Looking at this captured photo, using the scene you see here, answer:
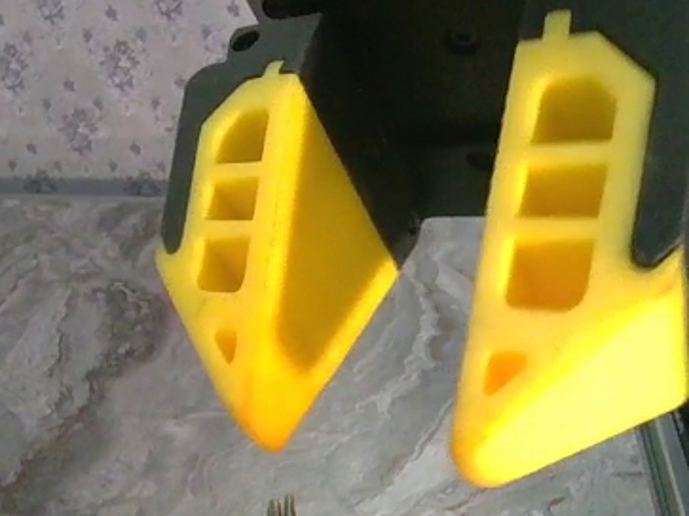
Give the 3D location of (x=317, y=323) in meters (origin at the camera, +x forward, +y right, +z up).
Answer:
(0.137, -0.005, -0.012)

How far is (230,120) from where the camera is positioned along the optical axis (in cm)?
13.5

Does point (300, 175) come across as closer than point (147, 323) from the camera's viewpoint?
Yes

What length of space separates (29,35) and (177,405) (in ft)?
1.478

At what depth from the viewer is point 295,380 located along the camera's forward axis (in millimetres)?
130

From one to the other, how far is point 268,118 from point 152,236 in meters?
0.497

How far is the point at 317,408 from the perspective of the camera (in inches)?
16.74

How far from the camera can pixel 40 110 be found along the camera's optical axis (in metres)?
0.736

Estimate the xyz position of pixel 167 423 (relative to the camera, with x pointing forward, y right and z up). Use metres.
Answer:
(0.414, -0.101, -0.095)

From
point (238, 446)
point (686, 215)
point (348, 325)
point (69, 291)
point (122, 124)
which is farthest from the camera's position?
point (122, 124)

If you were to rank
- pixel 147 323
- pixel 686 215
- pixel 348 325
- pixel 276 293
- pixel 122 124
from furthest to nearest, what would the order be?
pixel 122 124, pixel 147 323, pixel 348 325, pixel 276 293, pixel 686 215

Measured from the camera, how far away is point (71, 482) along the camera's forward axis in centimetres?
37.4

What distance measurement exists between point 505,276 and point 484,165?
65 mm

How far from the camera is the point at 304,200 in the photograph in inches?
5.20

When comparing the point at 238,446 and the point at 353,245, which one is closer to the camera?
the point at 353,245

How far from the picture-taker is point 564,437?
0.346 feet

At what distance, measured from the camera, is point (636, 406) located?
0.108 meters

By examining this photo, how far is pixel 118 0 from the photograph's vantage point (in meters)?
0.671

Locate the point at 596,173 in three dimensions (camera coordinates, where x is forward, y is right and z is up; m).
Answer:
(0.104, 0.033, 0.011)

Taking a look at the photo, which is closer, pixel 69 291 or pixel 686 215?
pixel 686 215

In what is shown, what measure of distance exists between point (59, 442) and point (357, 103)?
0.325 metres

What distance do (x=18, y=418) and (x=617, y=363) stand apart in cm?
39.9
